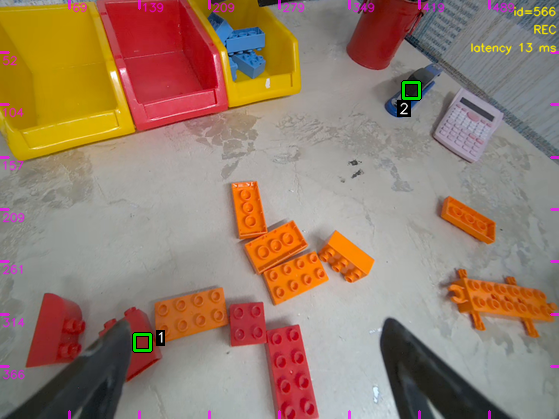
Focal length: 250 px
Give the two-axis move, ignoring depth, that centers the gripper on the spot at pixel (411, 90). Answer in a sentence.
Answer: Aligning the claw with the spot at pixel (411, 90) in the gripper frame takes 0.253 m to the right and 0.033 m up.
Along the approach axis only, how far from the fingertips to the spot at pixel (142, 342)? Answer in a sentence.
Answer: Along where the gripper points, the separation between its tips and the spot at pixel (142, 342) is 0.066 m.
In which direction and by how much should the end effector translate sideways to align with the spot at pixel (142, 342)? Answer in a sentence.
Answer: In the left-right direction, the spot at pixel (142, 342) is displaced from the claw by 0.087 m to the left.
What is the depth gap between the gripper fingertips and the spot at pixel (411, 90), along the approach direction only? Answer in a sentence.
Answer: For the fingertips to be even with the spot at pixel (411, 90), the arm must advance 0.357 m.
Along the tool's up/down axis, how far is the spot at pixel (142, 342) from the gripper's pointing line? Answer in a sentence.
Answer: From the hand camera's perspective, the spot at pixel (142, 342) is offset from the gripper centerline by 0.106 m down.
